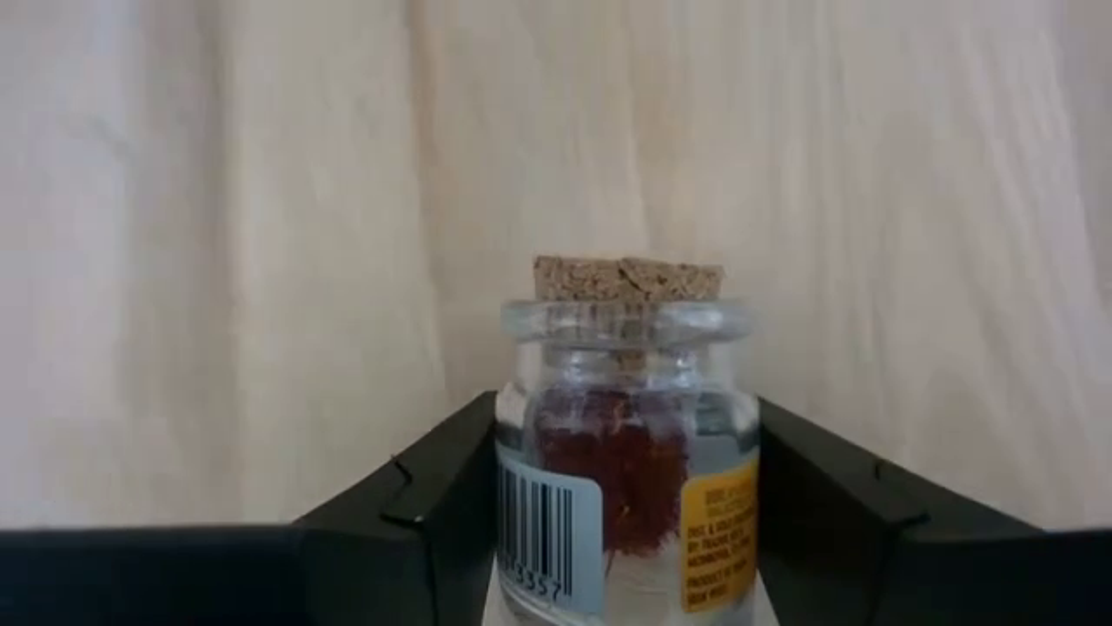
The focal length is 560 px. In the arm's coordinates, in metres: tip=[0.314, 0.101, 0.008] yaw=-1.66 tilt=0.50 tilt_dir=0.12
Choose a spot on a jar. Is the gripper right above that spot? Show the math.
Jar: at (628, 444)
Spot straight below the gripper: (613, 412)
Offset right in the picture: about 0.002 m
Offset up in the picture: about -0.003 m
Picture right, in the arm's axes = (cos(yaw), sin(yaw)) = (cos(-1.66), sin(-1.66)) = (-0.089, -0.996)
Picture up, in the arm's axes = (-sin(yaw), cos(yaw)) = (0.996, -0.089)
Move = offset right * picture right + offset up * picture up = 0.002 * (-0.089, -0.996) + (-0.003) * (0.996, -0.089) = (-0.003, -0.002) m
Goal = tip + move = (0.314, 0.101) + (-0.003, -0.002) = (0.311, 0.099) m
Length of the move = sqrt((-0.003)^2 + (-0.002)^2) = 0.004 m
Lined up (within 0.02 m)? 0.004 < 0.02, so yes
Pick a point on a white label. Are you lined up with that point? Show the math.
White label: at (549, 503)
Spot straight below the gripper: (613, 412)
Offset right in the picture: about -0.008 m
Offset up in the picture: about -0.011 m
Picture right, in the arm's axes = (cos(yaw), sin(yaw)) = (cos(-1.66), sin(-1.66)) = (-0.089, -0.996)
Picture up, in the arm's axes = (-sin(yaw), cos(yaw)) = (0.996, -0.089)
Move = offset right * picture right + offset up * picture up = -0.008 * (-0.089, -0.996) + (-0.011) * (0.996, -0.089) = (-0.010, 0.009) m
Goal = tip + move = (0.314, 0.101) + (-0.010, 0.009) = (0.304, 0.110) m
Length of the move = sqrt((-0.010)^2 + 0.009^2) = 0.013 m
Lined up (within 0.02 m)? 0.013 < 0.02, so yes
